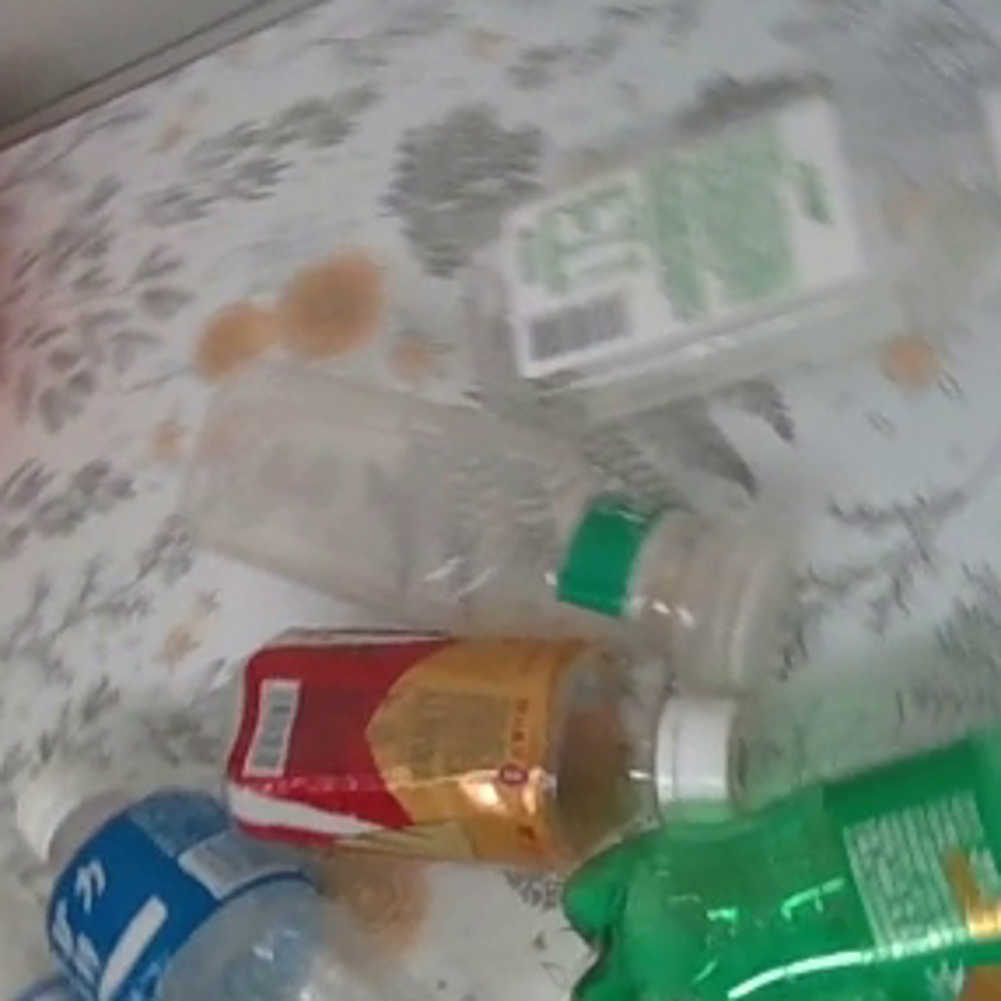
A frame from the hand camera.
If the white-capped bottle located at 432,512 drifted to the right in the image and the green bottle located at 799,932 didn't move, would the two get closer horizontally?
yes
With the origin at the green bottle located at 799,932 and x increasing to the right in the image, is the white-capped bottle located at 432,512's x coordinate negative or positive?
negative
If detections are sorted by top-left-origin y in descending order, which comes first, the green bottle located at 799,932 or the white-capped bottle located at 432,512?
the green bottle
